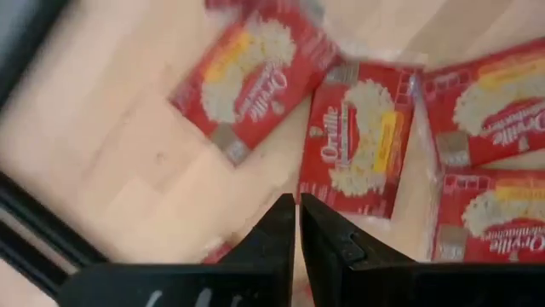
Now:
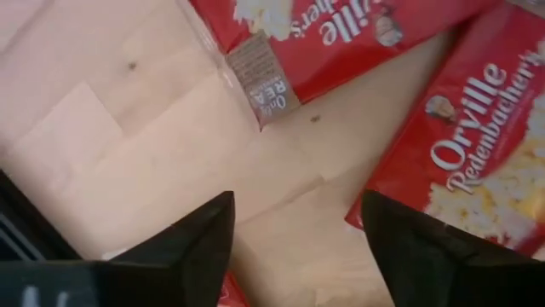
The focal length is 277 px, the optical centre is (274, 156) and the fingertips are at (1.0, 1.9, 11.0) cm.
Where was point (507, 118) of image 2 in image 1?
[347, 127]
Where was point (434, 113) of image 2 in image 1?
[315, 135]
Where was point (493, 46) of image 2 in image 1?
[327, 99]
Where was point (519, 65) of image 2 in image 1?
[341, 103]
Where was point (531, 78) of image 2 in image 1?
[348, 107]
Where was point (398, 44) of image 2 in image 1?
[284, 111]
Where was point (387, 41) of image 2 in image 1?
[278, 111]
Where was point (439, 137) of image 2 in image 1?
[322, 146]
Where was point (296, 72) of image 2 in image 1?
[244, 136]
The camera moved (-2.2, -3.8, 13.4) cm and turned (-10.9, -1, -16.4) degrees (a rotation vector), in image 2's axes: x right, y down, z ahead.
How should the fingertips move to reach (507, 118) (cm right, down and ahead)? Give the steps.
Match in image 1: (347, 127)
Lens distortion: small
Corrected for the turn = (347, 127) rotated by (10.9, 1, 16.4) degrees = (368, 96)
Shift in x = 368 − 507 = -139 px
Pixels from centre = 368 − 274 = 94 px
Depth = (focal length × move right − pixels from centre × move ahead) ÷ shift = (277 × (-2.2) − 94 × 13.4) ÷ (-139) = (-609.4 − 1259.6) ÷ (-139) = -1869 ÷ (-139) = 13.4 cm
Right of the camera ≈ 11.4 cm
Down from the camera ≈ -1.8 cm
From the fingertips = (right, down, depth) − fingertips = (11.4, -1.8, 13.4) − (1.0, 1.9, 11.0) = (10.4, -3.7, 2.4) cm
Would the fingertips close on that exact spot? no
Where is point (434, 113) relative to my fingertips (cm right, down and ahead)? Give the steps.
Match in image 1: (315, 135)
Lens distortion: small
Corrected for the turn = (315, 135) rotated by (10.9, 1, 16.4) degrees = (333, 95)
Shift in x = 333 − 434 = -101 px
Pixels from centre = 333 − 274 = 59 px
Depth = (focal length × move right − pixels from centre × move ahead) ÷ shift = (277 × (-2.2) − 59 × 13.4) ÷ (-101) = (-609.4 − 790.6) ÷ (-101) = -1400 ÷ (-101) = 13.9 cm
Right of the camera = (x − centre x) × depth ÷ focal length = (434 − 274) × 13.9 ÷ 277 = 8.0 cm
Down from the camera = (y − centre y) × depth ÷ focal length = (113 − 156) × 13.9 ÷ 277 = -2.2 cm
From the fingertips = (right, down, depth) − fingertips = (8.0, -2.2, 13.9) − (1.0, 1.9, 11.0) = (7.0, -4.1, 2.9) cm
Would the fingertips close on that exact spot? no
